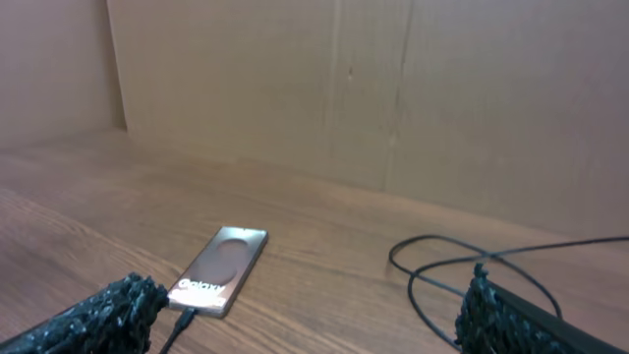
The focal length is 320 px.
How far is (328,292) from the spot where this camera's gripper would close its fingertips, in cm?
31.7

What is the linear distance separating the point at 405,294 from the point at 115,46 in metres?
0.993

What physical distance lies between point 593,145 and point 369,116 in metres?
0.361

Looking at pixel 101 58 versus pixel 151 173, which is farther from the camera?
pixel 101 58

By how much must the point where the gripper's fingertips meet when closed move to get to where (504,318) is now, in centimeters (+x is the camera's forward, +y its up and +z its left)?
(-1.9, 0.1, -4.7)

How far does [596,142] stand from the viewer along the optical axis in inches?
19.19

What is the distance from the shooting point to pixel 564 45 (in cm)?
46.9

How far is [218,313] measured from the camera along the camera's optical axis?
347 millimetres

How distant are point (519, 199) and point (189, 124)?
2.575 feet

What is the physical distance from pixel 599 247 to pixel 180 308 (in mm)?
626

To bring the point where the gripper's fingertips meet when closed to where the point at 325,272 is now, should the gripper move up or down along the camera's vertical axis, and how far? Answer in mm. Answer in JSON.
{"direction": "down", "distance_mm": 95}

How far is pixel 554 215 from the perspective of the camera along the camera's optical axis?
1.781 ft

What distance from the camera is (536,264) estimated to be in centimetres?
45.9

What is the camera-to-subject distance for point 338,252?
467 millimetres

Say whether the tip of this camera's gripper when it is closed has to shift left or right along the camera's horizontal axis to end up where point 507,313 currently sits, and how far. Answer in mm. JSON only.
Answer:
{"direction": "right", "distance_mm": 47}

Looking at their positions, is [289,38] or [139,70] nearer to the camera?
[289,38]

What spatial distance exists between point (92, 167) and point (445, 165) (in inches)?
30.04

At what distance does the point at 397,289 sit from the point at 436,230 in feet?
0.574

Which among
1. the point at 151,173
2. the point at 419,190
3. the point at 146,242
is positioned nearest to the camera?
the point at 146,242

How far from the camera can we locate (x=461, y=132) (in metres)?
0.569

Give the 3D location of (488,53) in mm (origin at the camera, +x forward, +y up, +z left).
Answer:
(514, 198, -287)

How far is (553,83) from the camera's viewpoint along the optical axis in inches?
19.20

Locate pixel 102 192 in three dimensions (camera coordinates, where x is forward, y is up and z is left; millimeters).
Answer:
(617, -33, 407)

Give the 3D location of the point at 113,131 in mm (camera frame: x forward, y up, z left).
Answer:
(1000, 139, 626)

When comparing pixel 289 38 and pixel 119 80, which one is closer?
pixel 289 38

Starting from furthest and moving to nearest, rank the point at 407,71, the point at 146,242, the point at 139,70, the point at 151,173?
the point at 139,70
the point at 151,173
the point at 407,71
the point at 146,242

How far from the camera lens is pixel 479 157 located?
1.864ft
